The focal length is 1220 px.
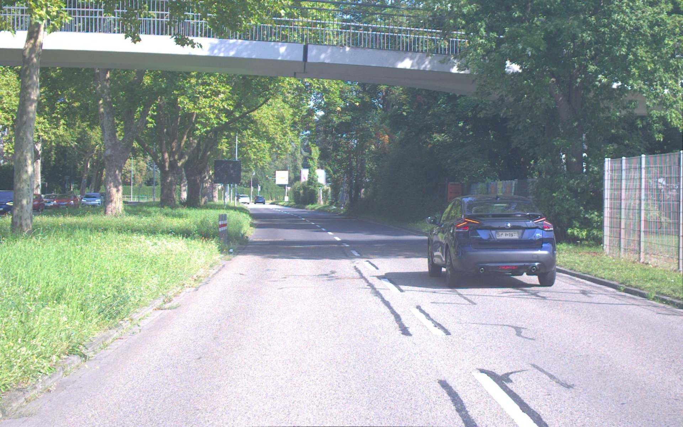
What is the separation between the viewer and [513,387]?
9.93 m

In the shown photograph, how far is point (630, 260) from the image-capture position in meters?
24.2

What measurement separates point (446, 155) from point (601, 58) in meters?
25.4

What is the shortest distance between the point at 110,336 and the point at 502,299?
23.2 ft

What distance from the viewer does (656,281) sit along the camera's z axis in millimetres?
19479

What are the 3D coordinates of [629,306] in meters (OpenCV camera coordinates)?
(4.04, 1.34, 16.94)

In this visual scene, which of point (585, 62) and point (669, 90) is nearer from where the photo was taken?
point (669, 90)

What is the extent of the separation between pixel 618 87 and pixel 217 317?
16.3m

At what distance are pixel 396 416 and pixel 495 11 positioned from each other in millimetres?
20649

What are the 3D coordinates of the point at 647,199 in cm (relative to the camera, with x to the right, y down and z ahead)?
(605, -18, 2387)

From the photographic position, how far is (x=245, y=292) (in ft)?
64.4

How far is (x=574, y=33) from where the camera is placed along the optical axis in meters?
25.8

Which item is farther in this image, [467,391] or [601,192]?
[601,192]

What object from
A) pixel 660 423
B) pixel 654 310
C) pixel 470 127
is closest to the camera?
pixel 660 423

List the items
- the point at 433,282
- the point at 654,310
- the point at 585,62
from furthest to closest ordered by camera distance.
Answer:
the point at 585,62 → the point at 433,282 → the point at 654,310

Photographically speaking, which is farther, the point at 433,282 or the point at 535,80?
the point at 535,80

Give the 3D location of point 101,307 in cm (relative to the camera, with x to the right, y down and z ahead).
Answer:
(-256, 105, 1312)

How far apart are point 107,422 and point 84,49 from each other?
2647cm

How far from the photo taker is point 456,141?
54661mm

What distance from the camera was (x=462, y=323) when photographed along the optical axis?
14.6m

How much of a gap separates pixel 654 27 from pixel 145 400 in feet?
63.2

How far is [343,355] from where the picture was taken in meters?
11.9

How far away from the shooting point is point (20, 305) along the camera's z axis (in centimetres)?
1201
